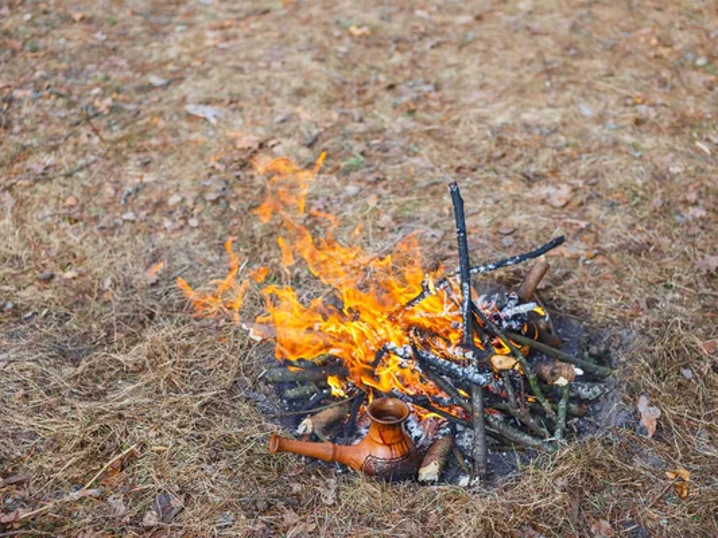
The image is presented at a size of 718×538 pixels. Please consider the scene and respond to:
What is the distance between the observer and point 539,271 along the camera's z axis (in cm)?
424

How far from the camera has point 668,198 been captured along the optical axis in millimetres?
5300

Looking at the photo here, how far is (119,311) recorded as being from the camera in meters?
4.63

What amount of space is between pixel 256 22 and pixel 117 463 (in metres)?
5.96

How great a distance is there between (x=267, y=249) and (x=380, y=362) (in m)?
1.68

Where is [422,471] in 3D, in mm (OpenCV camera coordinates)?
(356, 1141, 3479)

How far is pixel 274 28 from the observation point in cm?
762

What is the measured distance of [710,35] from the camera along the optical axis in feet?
23.8

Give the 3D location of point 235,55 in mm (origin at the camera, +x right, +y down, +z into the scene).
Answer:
(-1436, -2475, 7173)

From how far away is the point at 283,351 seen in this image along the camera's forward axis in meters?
4.15

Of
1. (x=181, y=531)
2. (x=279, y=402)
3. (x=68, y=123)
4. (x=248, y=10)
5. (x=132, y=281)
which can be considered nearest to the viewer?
(x=181, y=531)

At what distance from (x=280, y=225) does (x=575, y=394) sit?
2.73 metres

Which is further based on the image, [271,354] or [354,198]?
[354,198]

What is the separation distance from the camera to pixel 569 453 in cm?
343

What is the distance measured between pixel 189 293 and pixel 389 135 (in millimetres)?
2656

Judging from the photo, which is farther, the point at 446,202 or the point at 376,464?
the point at 446,202

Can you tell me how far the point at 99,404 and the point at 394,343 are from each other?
74.0 inches

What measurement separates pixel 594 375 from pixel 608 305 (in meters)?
0.63

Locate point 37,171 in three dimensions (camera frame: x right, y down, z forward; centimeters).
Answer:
(-303, -92, 583)

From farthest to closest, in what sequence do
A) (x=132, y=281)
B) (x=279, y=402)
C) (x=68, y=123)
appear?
(x=68, y=123) > (x=132, y=281) > (x=279, y=402)

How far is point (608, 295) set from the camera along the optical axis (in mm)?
4490

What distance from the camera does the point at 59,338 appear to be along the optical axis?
14.5 ft

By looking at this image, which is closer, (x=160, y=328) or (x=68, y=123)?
(x=160, y=328)
